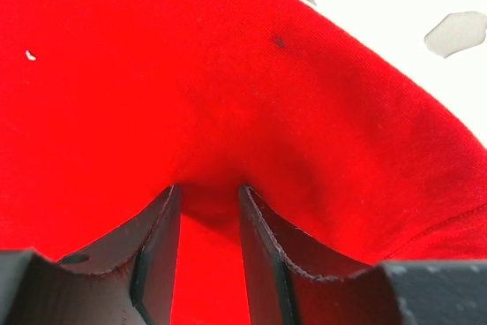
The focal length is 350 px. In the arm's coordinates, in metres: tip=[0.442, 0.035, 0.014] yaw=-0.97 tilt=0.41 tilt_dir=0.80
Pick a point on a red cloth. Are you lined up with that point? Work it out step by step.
Red cloth: pixel (180, 70)
Going straight down, the gripper lands at: (208, 193)
Error right in the picture ≈ -0.009 m
Error up in the picture ≈ 0.054 m
Picture right, in the arm's axes = (cos(yaw), sin(yaw)) = (cos(-0.97), sin(-0.97)) = (0.565, -0.825)
Picture up, in the arm's axes = (-sin(yaw), cos(yaw)) = (0.825, 0.565)
Move = error right · picture right + error up · picture up = -0.009 · (0.565, -0.825) + 0.054 · (0.825, 0.565) = (0.039, 0.038) m
Goal = tip + move = (0.442, 0.035) + (0.039, 0.038) = (0.481, 0.073) m
Length of the move = √(0.039² + 0.038²) = 0.054 m
Lined up (within 0.02 m)? 0.054 ≥ 0.02, so no
